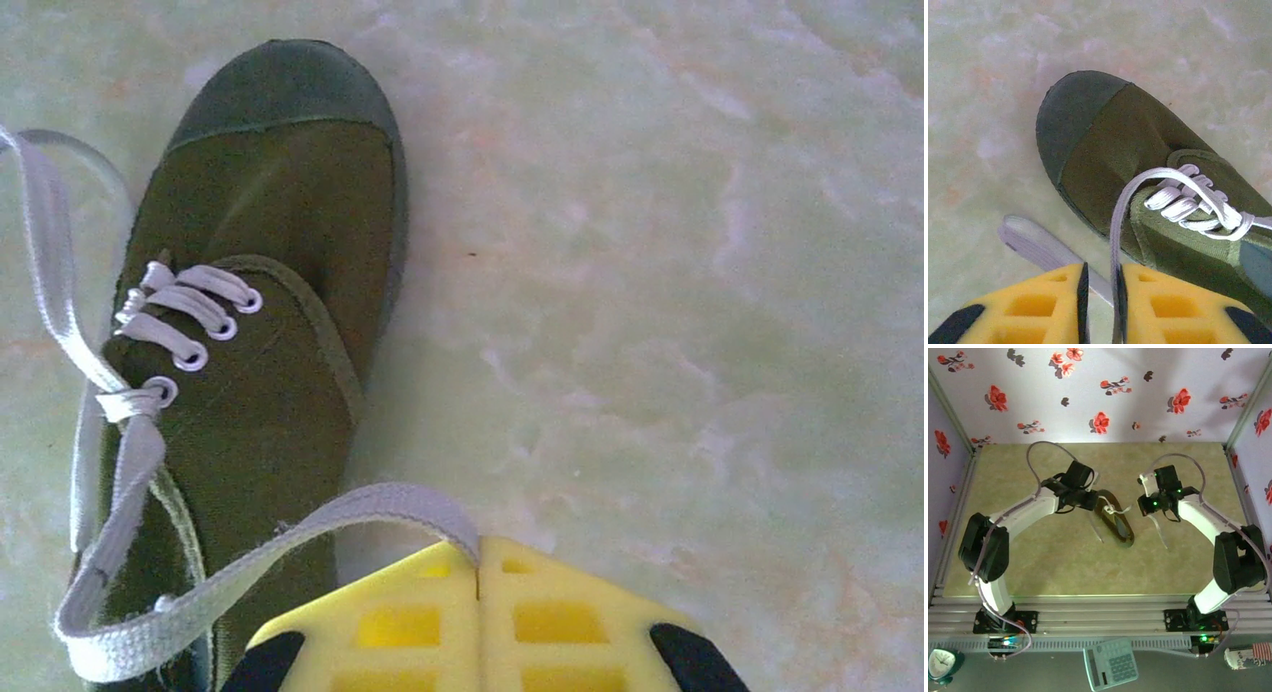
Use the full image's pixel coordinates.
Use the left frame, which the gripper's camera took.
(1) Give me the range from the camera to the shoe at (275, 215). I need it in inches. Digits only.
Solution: 7.1
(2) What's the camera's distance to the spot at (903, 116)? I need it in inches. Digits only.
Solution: 7.8
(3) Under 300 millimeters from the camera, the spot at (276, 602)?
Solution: Yes
